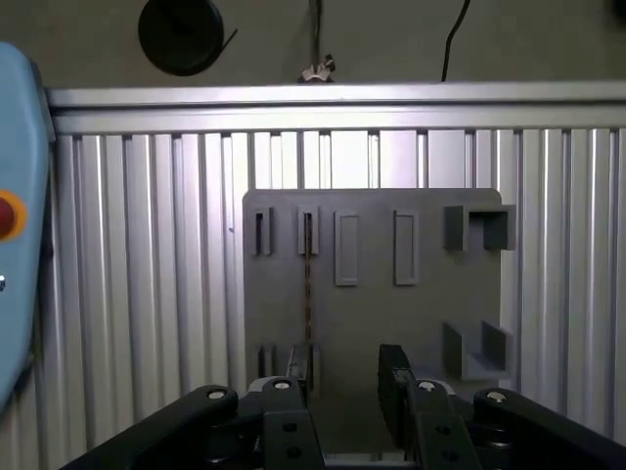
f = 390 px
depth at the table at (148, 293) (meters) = 0.31
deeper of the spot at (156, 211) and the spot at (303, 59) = spot at (303, 59)
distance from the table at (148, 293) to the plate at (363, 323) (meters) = 0.18
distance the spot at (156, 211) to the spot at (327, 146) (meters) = 0.15
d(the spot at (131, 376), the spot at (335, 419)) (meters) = 0.17
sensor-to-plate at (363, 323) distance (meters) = 0.31
